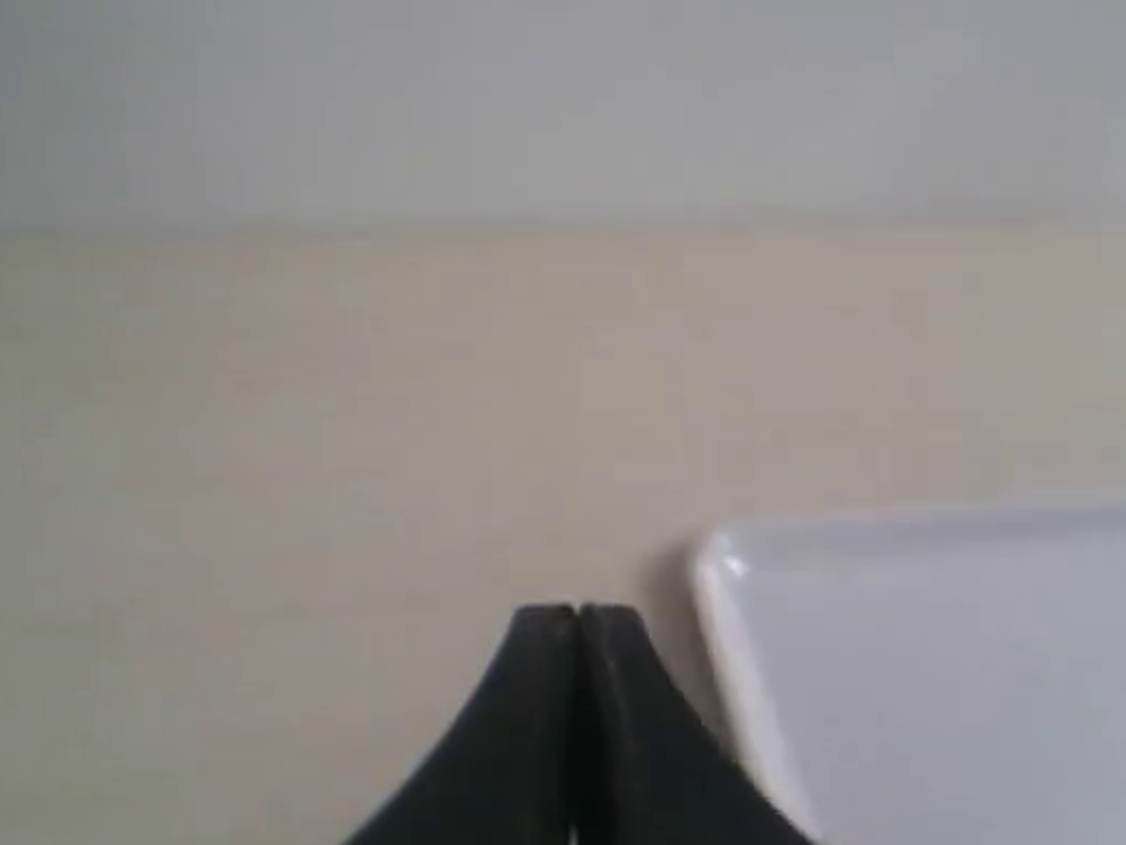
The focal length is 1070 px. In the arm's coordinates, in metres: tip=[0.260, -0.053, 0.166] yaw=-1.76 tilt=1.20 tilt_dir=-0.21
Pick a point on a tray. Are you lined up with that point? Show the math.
Tray: pixel (754, 580)
Where the gripper would land, going straight down: below the picture
Offset right in the picture ≈ 0.075 m
Offset up in the picture ≈ 0.178 m
Picture right, in the arm's axes = (cos(yaw), sin(yaw)) = (cos(-1.76), sin(-1.76)) = (-0.188, -0.982)
Picture up, in the arm's axes = (-sin(yaw), cos(yaw)) = (0.982, -0.188)
Move = offset right × picture right + offset up × picture up = 0.075 × (-0.188, -0.982) + 0.178 × (0.982, -0.188) = (0.161, -0.107) m
Target = tip + move = (0.260, -0.053) + (0.161, -0.107) = (0.421, -0.160) m
Length of the move = √(0.161² + (-0.107)²) = 0.193 m
Lined up (within 0.02 m)? 0.193 ≥ 0.02, so no
